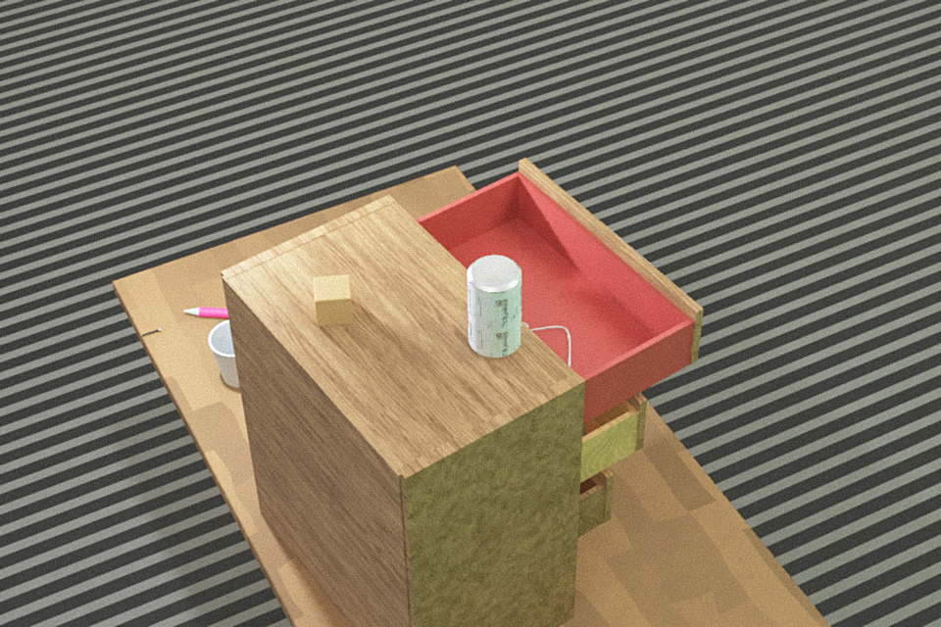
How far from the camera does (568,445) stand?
211.6 cm

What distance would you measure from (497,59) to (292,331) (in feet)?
8.441

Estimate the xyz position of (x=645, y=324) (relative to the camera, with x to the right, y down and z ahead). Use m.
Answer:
(0.240, 0.015, 2.275)

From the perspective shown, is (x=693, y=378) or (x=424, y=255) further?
(x=693, y=378)

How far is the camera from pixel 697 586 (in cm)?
243.5

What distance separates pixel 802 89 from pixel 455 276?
2498mm

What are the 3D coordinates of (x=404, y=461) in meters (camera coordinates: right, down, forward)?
(-0.078, 0.176, 1.964)

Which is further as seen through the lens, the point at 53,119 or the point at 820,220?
the point at 53,119

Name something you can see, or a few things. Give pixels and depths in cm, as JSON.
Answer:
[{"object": "can", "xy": [494, 306], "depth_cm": 201.5}]

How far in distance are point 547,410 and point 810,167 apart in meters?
2.361

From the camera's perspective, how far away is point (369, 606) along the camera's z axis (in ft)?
7.461

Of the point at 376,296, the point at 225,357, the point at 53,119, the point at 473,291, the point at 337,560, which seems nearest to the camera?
the point at 473,291

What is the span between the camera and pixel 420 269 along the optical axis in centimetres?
220.3

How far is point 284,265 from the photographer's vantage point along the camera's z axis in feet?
7.266

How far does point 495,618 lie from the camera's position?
7.431 feet

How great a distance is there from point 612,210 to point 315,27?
112.8 cm

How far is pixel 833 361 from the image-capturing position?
372.5cm

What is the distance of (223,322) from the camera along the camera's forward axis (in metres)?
2.723
